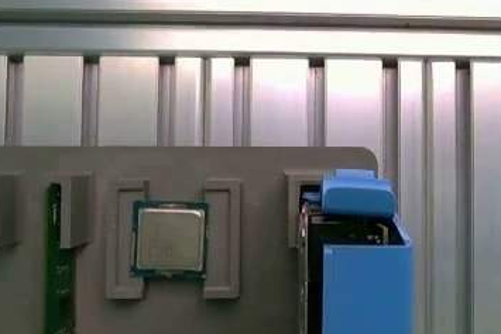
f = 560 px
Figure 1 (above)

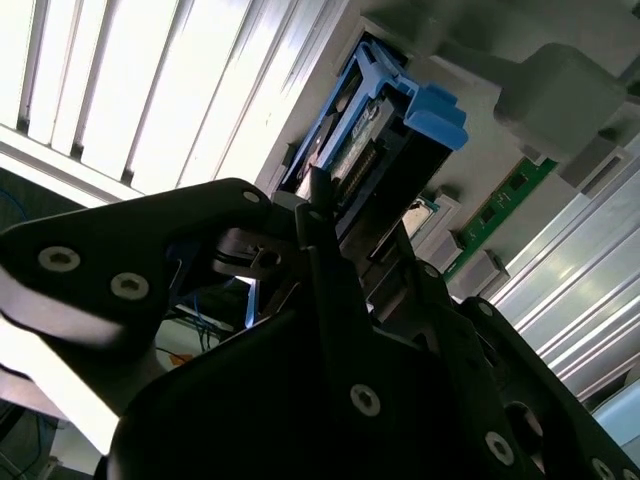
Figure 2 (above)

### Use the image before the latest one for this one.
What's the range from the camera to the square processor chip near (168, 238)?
0.272 metres

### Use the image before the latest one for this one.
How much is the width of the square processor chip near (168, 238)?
0.035 metres

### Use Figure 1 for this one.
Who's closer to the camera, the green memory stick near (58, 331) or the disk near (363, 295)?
The disk

